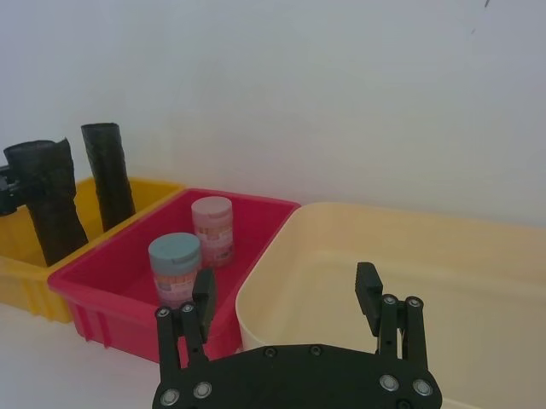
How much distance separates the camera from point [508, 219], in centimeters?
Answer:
41.5 cm
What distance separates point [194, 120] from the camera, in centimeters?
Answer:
51.6 cm
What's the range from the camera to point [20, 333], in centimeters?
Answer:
32.9 cm
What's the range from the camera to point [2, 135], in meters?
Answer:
0.664 m
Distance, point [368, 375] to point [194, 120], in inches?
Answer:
18.8 in
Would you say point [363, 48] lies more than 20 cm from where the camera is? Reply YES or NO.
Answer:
YES
